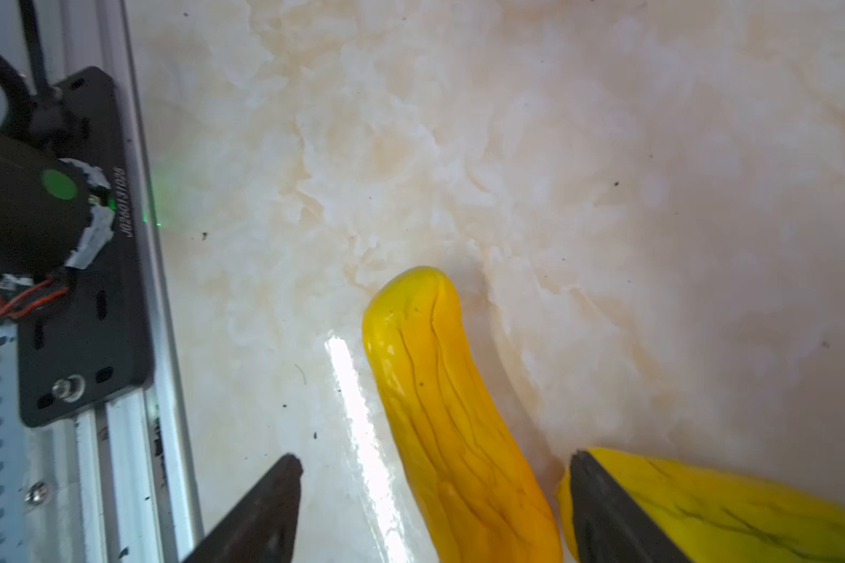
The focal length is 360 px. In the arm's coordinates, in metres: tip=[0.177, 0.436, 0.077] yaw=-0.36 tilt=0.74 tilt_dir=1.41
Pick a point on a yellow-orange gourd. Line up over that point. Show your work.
Yellow-orange gourd: at (481, 501)
Going straight down, the gripper lands at: (444, 449)
Error right in the picture: about 0.011 m
Error up in the picture: about -0.015 m
Picture right, in the arm's axes = (cos(yaw), sin(yaw)) = (cos(-0.36), sin(-0.36)) = (0.936, -0.352)
Picture up, in the arm's axes = (-sin(yaw), cos(yaw)) = (0.352, 0.936)
Move = error right * picture right + error up * picture up = 0.011 * (0.936, -0.352) + (-0.015) * (0.352, 0.936) = (0.005, -0.018) m
Goal = tip + move = (0.177, 0.436) + (0.005, -0.018) = (0.182, 0.418) m
Distance to move = sqrt(0.005^2 + (-0.018)^2) = 0.019 m
Lined up before the move (within 0.02 m)? 0.019 < 0.02, so yes
